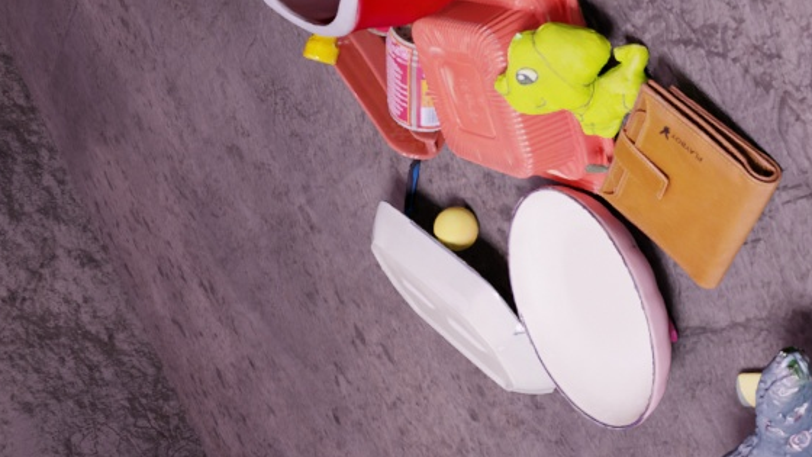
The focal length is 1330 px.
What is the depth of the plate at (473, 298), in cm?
124.6
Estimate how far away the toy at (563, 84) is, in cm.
90.0
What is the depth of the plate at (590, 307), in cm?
102.1
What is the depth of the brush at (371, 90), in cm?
118.9
